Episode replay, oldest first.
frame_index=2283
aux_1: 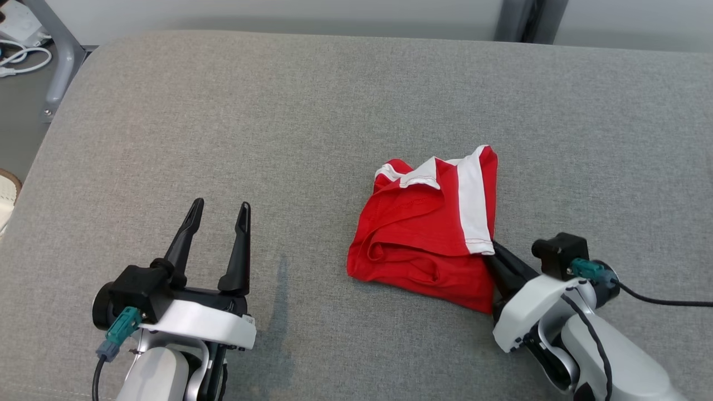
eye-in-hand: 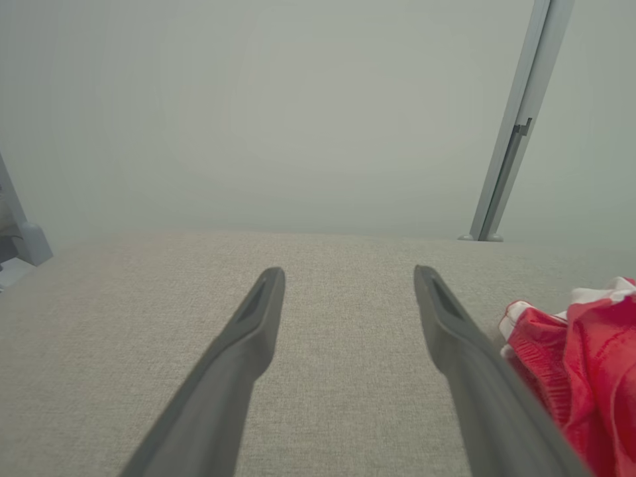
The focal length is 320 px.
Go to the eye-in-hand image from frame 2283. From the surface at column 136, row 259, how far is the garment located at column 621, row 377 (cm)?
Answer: 43.2cm.
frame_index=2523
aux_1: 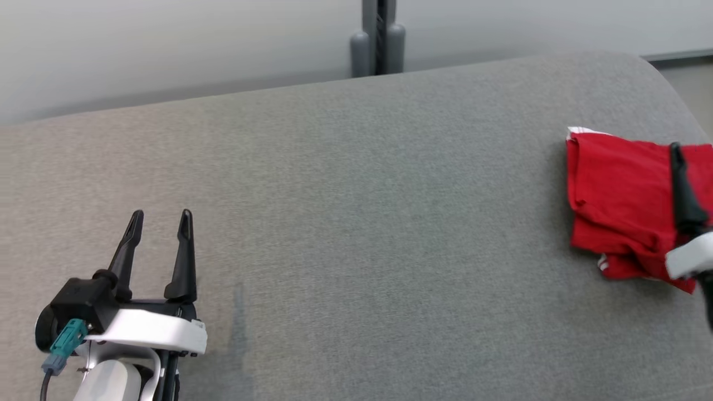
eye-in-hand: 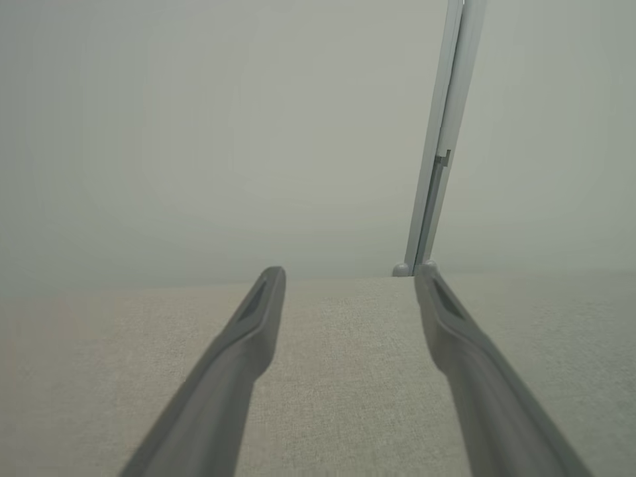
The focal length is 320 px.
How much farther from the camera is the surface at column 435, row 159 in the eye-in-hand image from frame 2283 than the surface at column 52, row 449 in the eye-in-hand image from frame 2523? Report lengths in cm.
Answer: 44.9cm.
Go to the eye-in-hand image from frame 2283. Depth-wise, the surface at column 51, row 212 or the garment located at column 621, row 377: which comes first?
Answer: The garment located at column 621, row 377.
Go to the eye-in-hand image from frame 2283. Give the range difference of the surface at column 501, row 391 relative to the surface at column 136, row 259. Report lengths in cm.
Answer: -32.7cm.
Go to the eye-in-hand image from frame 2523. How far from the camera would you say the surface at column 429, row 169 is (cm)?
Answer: 68.1cm.
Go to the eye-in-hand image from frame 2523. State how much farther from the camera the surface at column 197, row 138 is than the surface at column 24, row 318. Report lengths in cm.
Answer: 23.9cm.
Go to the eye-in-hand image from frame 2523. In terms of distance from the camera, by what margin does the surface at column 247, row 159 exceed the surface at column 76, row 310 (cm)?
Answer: 25.1cm.
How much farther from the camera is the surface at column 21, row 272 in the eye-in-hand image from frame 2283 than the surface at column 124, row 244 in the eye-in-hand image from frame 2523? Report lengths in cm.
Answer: 33.6cm.
